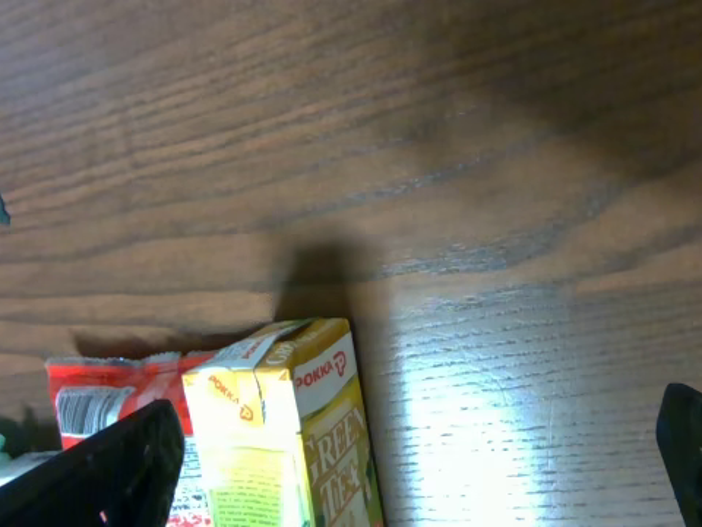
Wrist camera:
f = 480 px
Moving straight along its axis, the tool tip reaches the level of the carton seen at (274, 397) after 4.0 centimetres.
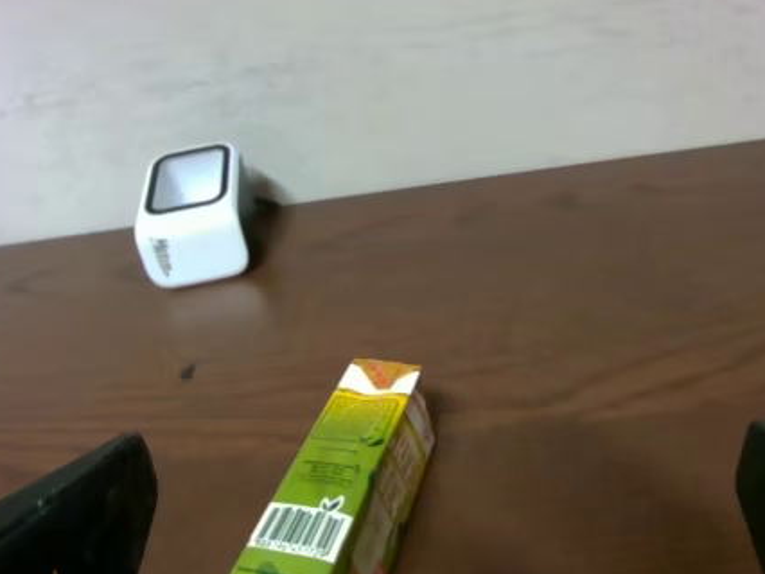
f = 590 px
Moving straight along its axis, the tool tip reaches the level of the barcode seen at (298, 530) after 8.5 centimetres.
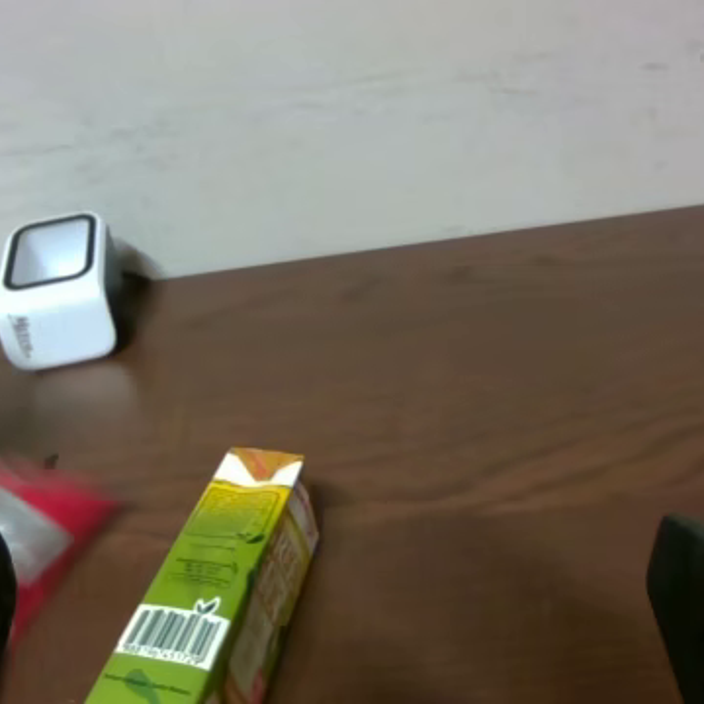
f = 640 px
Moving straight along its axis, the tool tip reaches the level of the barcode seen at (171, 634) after 8.5 centimetres.
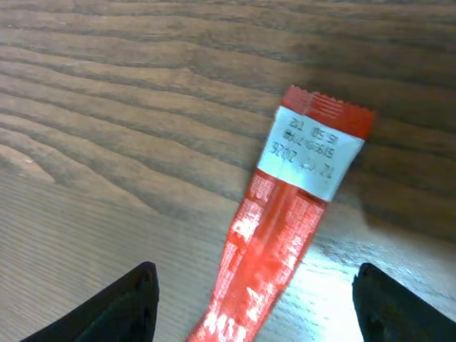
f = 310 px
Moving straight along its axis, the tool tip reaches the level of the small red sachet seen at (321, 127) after 3.6 centimetres.
